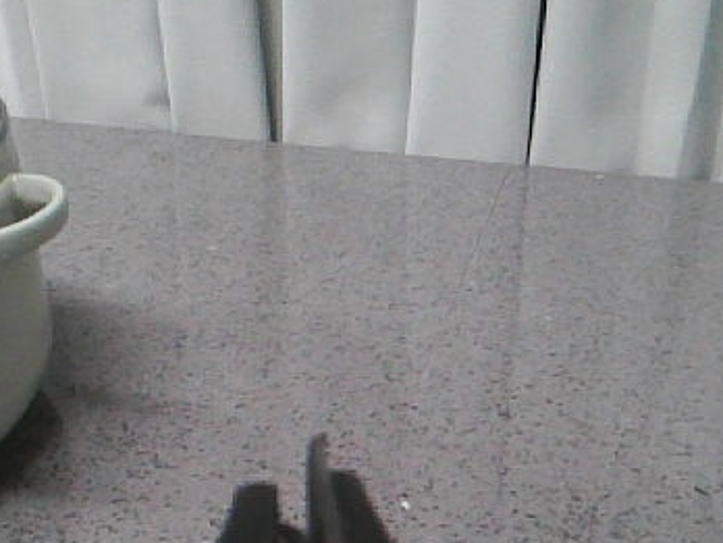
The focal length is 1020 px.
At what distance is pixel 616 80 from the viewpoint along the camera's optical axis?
72.7 centimetres

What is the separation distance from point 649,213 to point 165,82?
38.2 cm

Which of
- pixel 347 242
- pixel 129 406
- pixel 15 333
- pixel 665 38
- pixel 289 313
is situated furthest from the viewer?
pixel 665 38

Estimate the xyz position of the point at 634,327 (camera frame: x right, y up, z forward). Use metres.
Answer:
(0.142, -0.029, 0.548)

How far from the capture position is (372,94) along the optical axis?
779 mm

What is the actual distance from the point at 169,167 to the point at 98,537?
410mm

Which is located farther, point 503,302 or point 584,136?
point 584,136

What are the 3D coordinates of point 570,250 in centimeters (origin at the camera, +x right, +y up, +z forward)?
(12.6, 1.3, 63.2)

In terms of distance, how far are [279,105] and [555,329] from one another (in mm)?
351

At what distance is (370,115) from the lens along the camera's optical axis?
78.6 centimetres

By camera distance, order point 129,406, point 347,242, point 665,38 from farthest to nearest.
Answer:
1. point 665,38
2. point 347,242
3. point 129,406

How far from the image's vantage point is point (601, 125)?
0.742m

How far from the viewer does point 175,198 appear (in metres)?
0.699

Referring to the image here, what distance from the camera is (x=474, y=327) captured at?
21.41 inches

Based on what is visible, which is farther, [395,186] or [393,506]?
[395,186]

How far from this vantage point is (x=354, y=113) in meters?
0.787

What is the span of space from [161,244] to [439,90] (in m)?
0.248

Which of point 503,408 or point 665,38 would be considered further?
point 665,38

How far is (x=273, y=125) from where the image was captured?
0.816 metres

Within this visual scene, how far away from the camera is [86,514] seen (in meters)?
0.399

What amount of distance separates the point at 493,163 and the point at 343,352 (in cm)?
30.1

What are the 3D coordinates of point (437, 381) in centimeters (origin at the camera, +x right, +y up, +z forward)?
(3.6, -5.3, 49.5)

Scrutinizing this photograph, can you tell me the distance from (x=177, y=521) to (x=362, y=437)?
9.4cm
